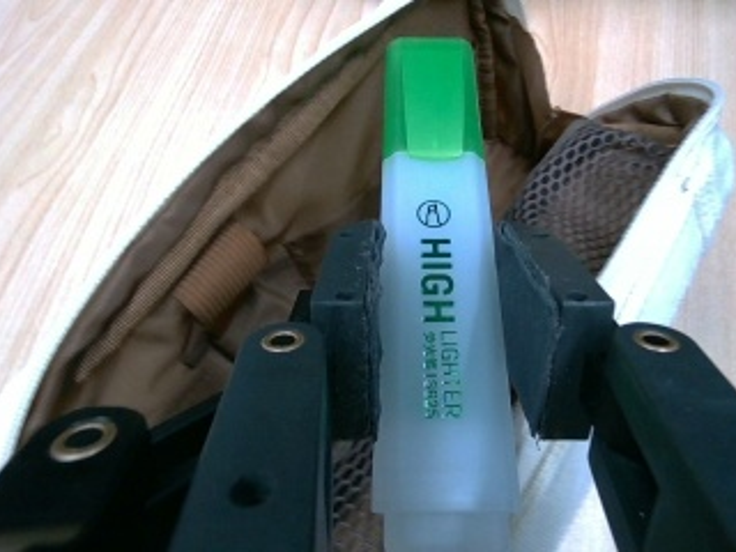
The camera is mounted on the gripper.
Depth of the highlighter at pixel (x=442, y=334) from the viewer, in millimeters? approximately 88 millimeters
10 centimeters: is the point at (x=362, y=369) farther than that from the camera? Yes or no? no
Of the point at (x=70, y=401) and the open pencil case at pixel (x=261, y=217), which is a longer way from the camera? the open pencil case at pixel (x=261, y=217)
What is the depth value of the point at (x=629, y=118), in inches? approximately 6.7 inches
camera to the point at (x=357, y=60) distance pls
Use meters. approximately 0.141 meters
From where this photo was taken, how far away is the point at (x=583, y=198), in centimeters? approximately 15.6 centimeters
